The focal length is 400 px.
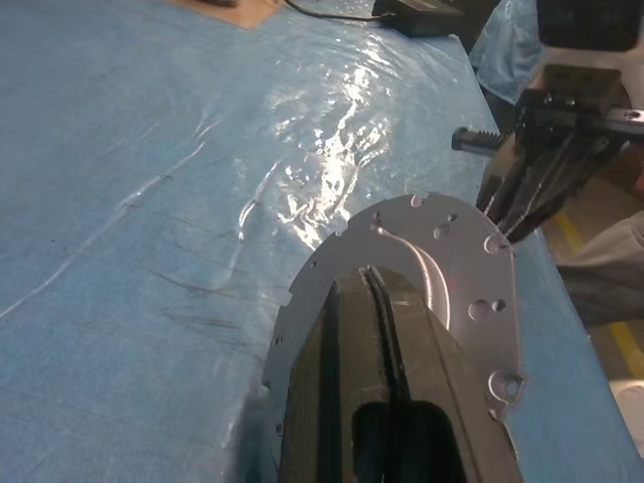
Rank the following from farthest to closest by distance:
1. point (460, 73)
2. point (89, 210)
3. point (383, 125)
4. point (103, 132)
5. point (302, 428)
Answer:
1. point (460, 73)
2. point (383, 125)
3. point (103, 132)
4. point (89, 210)
5. point (302, 428)

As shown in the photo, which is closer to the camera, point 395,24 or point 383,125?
point 383,125

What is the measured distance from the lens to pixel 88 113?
283 mm

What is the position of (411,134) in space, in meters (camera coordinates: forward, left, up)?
(0.391, -0.082, 0.111)

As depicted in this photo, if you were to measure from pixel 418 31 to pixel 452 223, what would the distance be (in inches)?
26.77

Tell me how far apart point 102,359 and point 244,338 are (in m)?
0.06

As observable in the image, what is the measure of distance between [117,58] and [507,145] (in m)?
0.34

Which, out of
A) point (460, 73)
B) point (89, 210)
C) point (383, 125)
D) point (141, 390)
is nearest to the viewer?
point (141, 390)

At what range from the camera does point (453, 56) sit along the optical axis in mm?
662

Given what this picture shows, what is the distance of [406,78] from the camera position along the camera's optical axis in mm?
510

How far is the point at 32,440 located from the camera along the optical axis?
0.445ft

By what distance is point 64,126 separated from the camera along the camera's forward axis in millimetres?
266

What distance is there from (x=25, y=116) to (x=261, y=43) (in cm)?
28.7

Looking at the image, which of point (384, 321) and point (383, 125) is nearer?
point (384, 321)

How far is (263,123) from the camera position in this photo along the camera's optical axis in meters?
0.33

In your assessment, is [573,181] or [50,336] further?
[573,181]

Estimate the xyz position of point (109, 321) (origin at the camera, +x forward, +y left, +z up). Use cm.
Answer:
(17.3, 9.7, -3.3)

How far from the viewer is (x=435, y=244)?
0.12 m

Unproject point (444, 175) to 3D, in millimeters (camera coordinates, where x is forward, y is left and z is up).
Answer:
(350, -102, 63)

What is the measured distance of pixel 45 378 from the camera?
5.91 inches

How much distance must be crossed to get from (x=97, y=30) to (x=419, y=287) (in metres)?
0.44

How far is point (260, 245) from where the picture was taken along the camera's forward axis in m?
0.23

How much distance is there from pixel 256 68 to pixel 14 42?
0.687ft
